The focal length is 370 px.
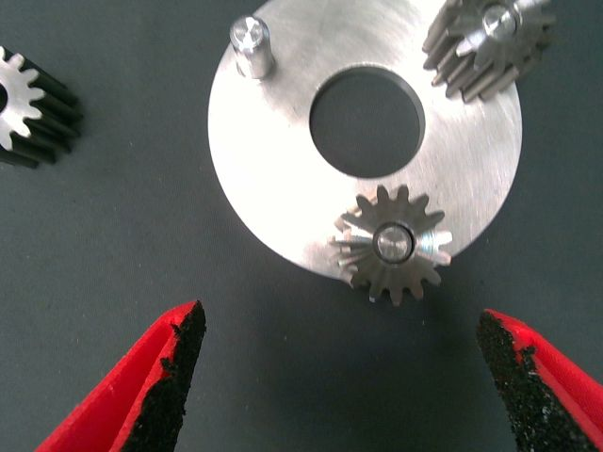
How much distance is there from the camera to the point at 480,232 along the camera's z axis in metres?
0.154

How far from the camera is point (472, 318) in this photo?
0.159m

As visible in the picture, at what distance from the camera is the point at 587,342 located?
0.525 ft

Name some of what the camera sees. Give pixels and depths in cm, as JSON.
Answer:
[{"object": "round silver disc", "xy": [272, 169], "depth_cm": 15.3}]

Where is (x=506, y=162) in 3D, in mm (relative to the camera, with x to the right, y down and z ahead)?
(86, -29, 157)

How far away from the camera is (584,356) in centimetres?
16.0

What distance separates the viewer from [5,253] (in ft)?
0.505

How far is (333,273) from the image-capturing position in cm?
15.2

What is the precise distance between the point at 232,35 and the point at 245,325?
113 mm

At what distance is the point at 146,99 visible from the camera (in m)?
0.159

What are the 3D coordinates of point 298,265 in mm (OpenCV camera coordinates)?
(-4, 15, 156)

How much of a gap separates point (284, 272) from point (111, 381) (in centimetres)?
9.5

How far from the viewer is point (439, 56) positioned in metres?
0.145

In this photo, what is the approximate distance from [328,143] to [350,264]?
0.187ft

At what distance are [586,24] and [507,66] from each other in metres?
0.077
